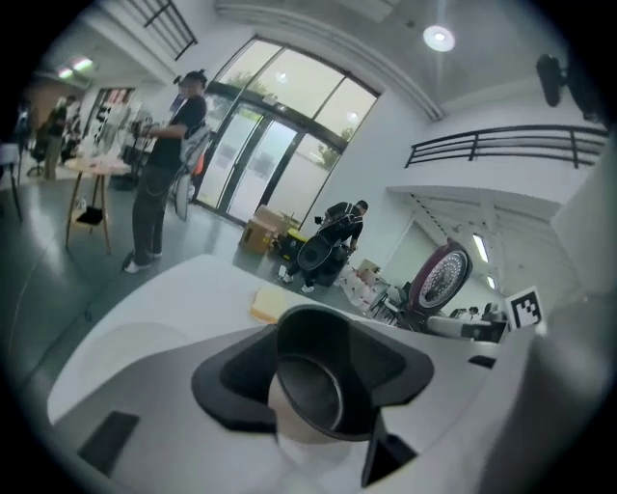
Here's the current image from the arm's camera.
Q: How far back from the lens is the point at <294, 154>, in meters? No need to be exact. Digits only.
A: 2.7
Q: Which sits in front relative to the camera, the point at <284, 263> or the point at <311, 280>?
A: point at <311, 280>
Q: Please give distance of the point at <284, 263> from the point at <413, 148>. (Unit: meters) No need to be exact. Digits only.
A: 3.9
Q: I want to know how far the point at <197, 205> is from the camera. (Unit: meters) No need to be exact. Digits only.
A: 2.7
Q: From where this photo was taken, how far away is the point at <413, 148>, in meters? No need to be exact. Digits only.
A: 2.6
